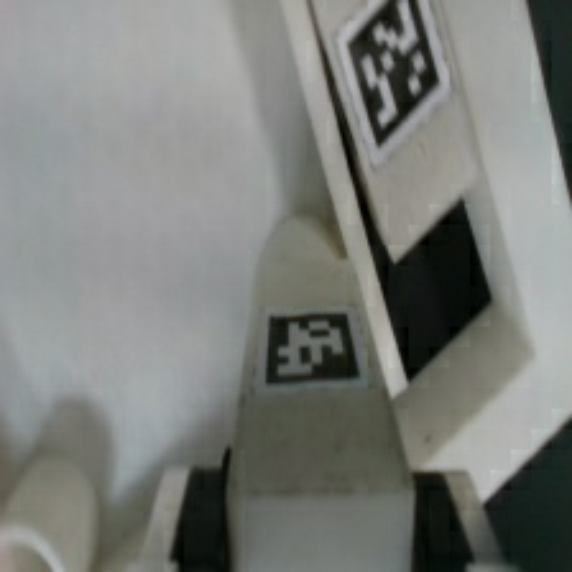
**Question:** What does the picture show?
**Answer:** A close, blurry view of a pale, round-ended piece held in a gripper beside a light-coloured frame, with black-and-white square markers on both the held piece and a part in the frame.

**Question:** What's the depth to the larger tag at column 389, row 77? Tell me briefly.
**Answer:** Looks like 11.8 centimeters.

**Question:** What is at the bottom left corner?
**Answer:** It is a pale, rounded object that looks like a short tube with a ring-shaped end.

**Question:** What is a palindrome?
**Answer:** A palindrome is a word or phrase that reads the same forwards and backwards, such as "level".

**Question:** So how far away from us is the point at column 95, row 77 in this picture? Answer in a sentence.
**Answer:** That's 14.1 centimeters.

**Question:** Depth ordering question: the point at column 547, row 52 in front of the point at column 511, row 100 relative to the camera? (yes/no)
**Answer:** No

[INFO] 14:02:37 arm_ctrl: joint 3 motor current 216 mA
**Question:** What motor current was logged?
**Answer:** 216 mA

